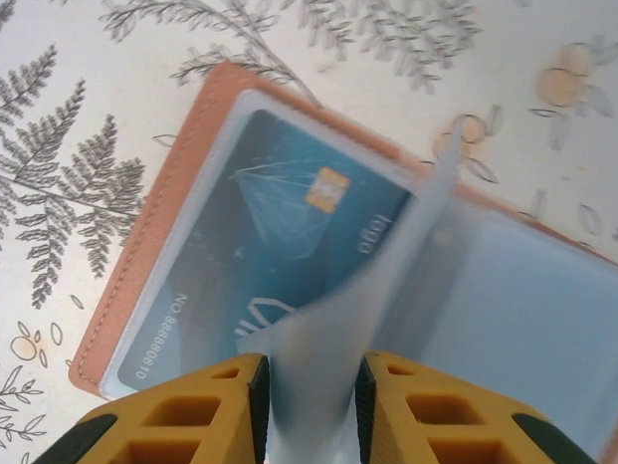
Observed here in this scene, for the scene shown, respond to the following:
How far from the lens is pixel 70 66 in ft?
0.374

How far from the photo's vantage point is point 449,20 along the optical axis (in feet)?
0.373

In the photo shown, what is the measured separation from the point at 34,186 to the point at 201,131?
2.09 inches

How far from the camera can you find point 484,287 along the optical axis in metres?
0.117

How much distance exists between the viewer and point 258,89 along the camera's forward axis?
4.51 inches

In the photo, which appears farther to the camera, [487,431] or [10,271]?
[10,271]

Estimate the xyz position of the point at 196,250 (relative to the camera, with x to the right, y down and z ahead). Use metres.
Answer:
(-0.033, 0.005, 0.116)

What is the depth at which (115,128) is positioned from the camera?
115mm

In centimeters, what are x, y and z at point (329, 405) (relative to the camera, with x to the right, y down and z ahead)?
(0.5, 4.2, 9.4)

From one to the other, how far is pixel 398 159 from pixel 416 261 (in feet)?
0.101

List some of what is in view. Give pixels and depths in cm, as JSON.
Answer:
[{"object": "blue credit card", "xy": [281, 231], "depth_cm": 11.3}, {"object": "card holder", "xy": [158, 231], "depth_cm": 11.7}]

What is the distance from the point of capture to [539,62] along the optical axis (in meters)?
0.115

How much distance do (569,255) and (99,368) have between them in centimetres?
14.8

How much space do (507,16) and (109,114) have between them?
0.121 metres

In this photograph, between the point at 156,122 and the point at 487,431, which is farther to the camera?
the point at 156,122

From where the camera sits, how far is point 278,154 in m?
0.113

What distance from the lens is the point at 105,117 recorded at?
0.115m
